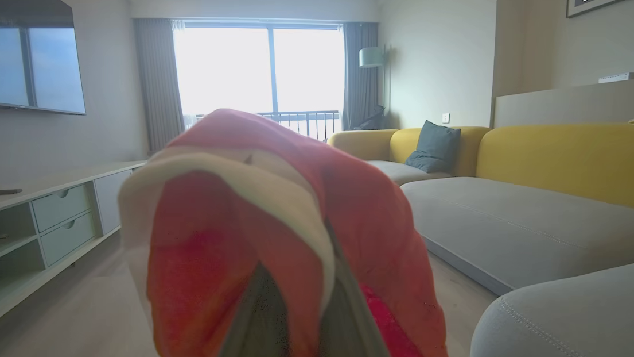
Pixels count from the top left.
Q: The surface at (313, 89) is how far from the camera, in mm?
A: 3655 millimetres
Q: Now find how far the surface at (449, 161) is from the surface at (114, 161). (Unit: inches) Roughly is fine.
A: 101 inches
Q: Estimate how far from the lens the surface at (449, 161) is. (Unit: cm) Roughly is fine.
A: 185 centimetres
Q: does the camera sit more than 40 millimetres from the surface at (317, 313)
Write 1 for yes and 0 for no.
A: 1
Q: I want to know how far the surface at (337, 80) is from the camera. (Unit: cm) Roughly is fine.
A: 370 centimetres
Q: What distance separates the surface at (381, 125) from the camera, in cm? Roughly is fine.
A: 344 centimetres
